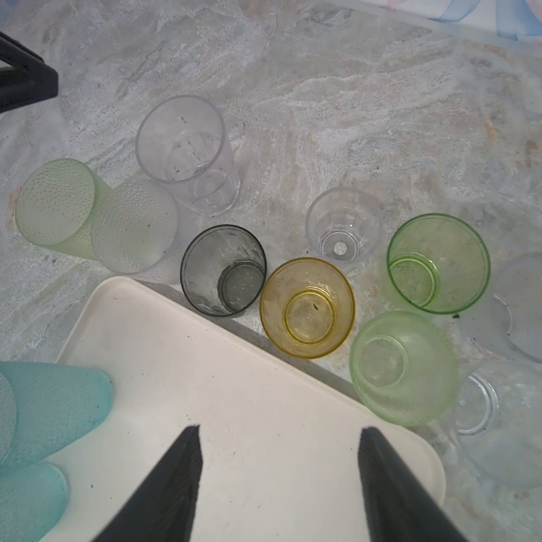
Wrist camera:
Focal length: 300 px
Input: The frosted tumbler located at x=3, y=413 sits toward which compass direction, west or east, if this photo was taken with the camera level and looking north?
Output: west
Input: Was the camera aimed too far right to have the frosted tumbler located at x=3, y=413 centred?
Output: yes
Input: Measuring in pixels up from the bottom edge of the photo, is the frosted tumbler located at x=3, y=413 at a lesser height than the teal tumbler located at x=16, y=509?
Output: no
